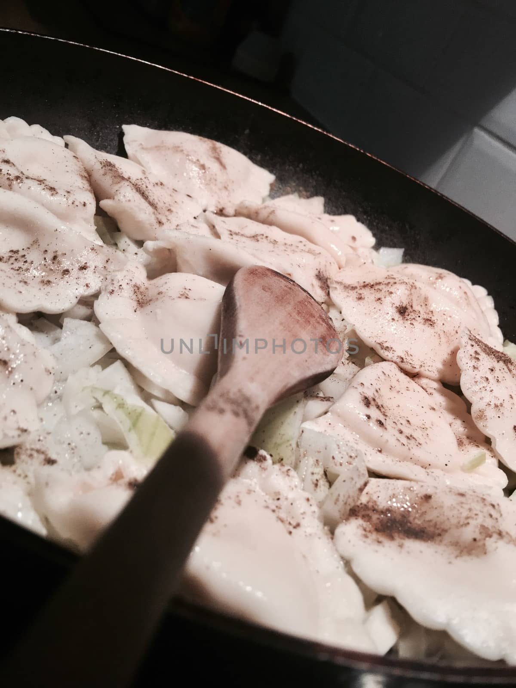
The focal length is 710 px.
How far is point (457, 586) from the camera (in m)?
0.228
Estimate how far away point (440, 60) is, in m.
0.447
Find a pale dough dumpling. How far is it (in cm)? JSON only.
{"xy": [198, 166], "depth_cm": 36.0}
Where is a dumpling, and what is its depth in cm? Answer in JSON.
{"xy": [401, 430], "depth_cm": 27.6}
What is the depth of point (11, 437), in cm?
22.9
